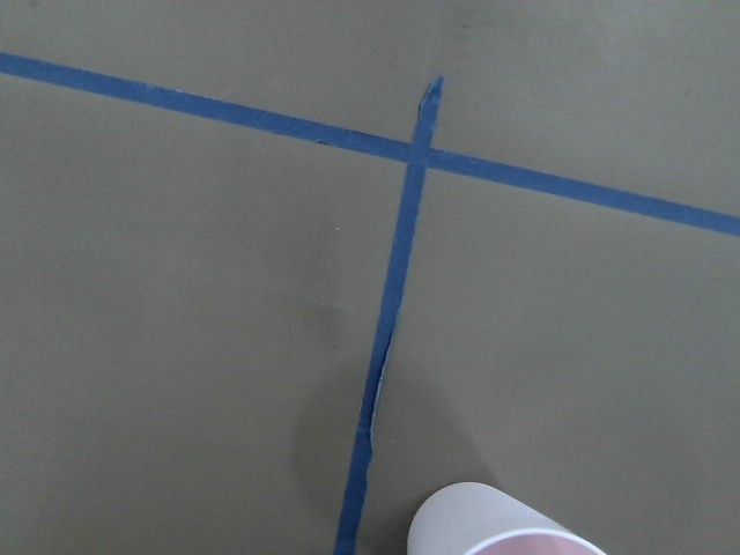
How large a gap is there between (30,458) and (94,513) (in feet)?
0.125

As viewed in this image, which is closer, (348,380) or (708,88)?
(348,380)

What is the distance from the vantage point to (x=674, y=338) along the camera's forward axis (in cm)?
27.2

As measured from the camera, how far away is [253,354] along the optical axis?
254mm

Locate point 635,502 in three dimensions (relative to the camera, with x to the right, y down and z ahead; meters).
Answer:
(0.131, 0.110, 0.265)

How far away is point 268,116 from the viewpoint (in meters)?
0.261

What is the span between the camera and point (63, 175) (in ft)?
0.823

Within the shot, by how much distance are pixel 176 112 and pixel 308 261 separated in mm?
95

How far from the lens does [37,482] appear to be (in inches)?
9.53

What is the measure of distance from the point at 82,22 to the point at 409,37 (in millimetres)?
158

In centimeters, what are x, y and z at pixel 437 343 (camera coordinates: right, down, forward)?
(3.3, 3.1, 26.1)

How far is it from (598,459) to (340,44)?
242mm

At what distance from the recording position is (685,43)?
28.3cm

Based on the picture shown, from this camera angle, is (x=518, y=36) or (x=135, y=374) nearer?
(x=135, y=374)

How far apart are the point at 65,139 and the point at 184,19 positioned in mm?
81

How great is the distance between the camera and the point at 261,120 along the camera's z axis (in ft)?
0.854

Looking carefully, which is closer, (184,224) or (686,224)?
(184,224)

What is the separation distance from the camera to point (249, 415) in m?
0.252

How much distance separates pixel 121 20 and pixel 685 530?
0.373 metres

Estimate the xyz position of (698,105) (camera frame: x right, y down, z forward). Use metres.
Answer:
(0.172, -0.092, 0.281)

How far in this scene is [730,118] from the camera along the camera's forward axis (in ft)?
0.926
